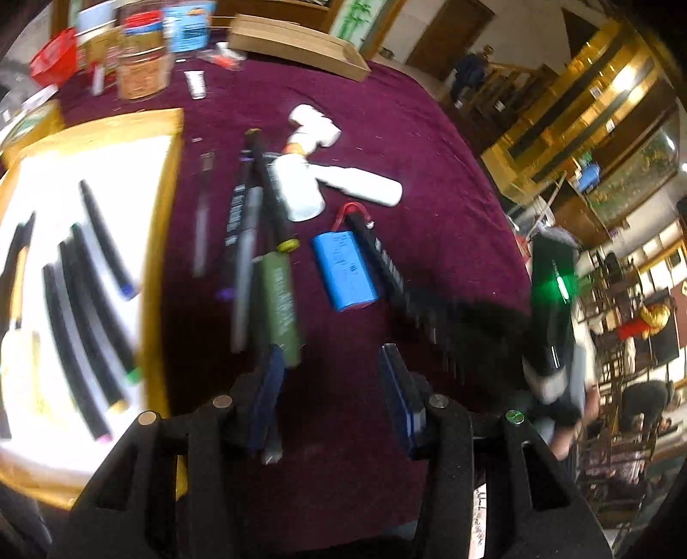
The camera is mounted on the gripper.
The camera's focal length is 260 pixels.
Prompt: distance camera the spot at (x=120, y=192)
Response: About 172 mm.

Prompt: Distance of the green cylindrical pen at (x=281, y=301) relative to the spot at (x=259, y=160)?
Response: About 141 mm.

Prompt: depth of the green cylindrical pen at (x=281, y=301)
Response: About 178 mm.

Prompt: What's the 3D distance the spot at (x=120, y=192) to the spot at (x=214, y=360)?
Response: About 173 mm.

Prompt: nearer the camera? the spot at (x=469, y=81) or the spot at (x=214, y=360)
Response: The spot at (x=214, y=360).

